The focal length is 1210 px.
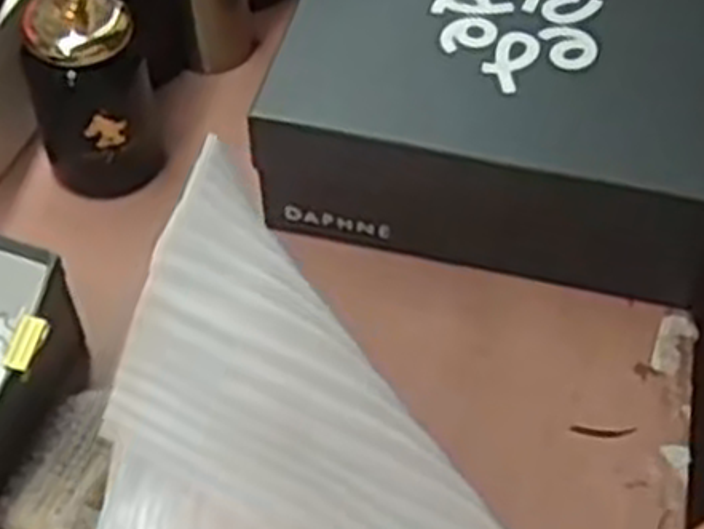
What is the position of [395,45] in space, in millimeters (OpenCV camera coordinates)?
(29, -142, 785)

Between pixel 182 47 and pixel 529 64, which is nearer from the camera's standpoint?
pixel 529 64

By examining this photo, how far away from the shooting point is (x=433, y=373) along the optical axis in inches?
30.65

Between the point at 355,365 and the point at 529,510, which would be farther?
the point at 529,510

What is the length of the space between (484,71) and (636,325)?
19.6cm

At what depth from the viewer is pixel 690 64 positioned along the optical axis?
0.786 metres

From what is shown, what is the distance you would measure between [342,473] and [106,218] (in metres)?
0.392

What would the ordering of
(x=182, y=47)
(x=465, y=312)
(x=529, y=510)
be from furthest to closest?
(x=182, y=47) > (x=465, y=312) > (x=529, y=510)

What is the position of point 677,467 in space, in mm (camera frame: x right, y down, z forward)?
(199, 124, 731)

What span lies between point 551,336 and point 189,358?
1.101 feet

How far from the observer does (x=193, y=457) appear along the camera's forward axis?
55.3cm

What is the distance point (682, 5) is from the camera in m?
0.824

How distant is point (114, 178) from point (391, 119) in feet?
0.727

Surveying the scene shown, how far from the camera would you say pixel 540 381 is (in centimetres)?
77.5

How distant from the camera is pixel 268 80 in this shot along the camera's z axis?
0.751 metres

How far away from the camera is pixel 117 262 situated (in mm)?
866

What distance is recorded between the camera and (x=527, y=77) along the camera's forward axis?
30.41 inches

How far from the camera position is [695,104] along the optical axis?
0.763 metres

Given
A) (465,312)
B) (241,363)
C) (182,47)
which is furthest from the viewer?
(182,47)

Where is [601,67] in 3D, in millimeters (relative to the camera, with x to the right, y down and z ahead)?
(164, -129, 787)

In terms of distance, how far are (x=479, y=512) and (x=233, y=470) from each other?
0.111 m

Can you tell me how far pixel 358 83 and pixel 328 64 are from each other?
0.024 m
